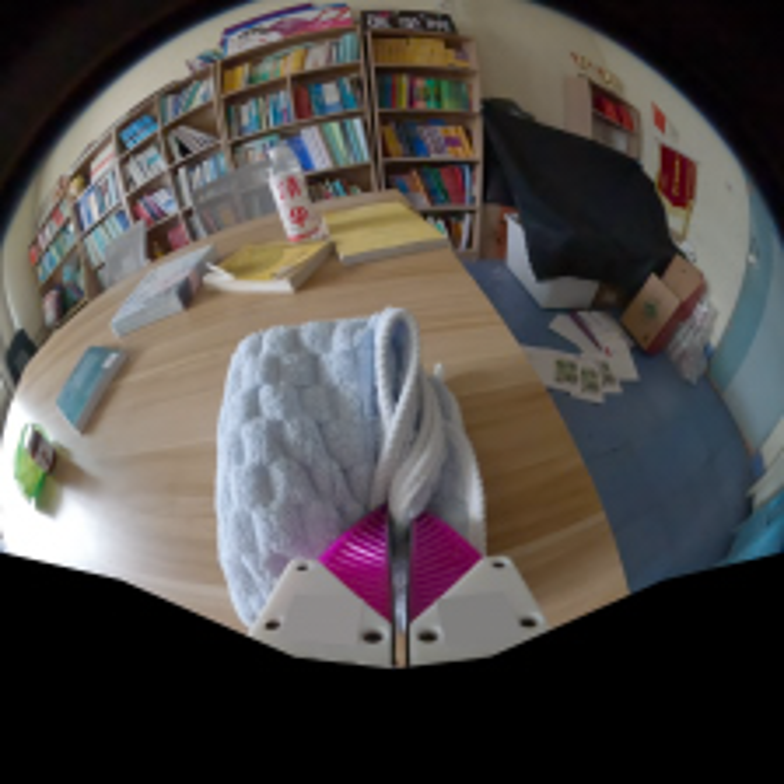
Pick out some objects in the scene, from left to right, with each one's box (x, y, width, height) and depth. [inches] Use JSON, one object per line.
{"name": "gray book", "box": [112, 245, 105, 91], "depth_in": 16.7}
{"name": "yellow book", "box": [203, 238, 133, 56], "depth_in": 17.5}
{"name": "wooden bookshelf", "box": [217, 24, 161, 168], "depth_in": 58.0}
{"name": "white bottle", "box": [270, 140, 59, 102], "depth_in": 18.2}
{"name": "yellow book", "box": [326, 203, 122, 63], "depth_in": 19.7}
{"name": "wooden bookshelf", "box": [364, 28, 119, 231], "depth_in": 66.1}
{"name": "yellow book", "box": [382, 126, 20, 32], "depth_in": 51.2}
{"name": "white box", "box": [508, 214, 90, 94], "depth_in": 55.3}

